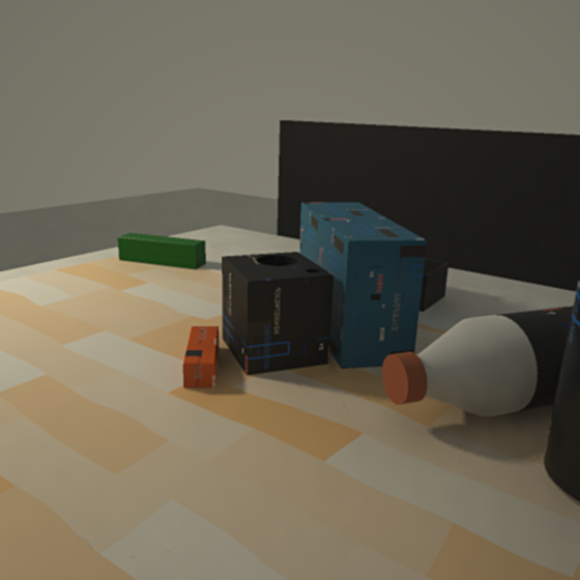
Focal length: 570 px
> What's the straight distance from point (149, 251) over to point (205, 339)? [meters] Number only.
0.286
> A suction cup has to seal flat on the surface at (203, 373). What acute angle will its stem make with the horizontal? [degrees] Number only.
0
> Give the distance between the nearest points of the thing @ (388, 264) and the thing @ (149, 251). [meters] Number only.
0.150
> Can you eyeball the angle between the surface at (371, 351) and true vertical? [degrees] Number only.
0
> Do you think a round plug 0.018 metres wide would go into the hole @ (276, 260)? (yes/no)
Yes.
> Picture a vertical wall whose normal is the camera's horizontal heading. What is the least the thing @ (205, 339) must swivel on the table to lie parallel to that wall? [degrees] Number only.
85
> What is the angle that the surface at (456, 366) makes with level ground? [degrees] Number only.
57
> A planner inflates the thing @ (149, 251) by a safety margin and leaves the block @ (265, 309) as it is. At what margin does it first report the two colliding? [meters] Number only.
0.208
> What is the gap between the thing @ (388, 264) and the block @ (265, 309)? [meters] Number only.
0.006
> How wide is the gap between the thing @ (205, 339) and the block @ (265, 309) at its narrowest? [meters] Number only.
0.007
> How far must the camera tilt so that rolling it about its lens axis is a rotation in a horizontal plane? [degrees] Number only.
72
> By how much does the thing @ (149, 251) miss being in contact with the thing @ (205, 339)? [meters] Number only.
0.224
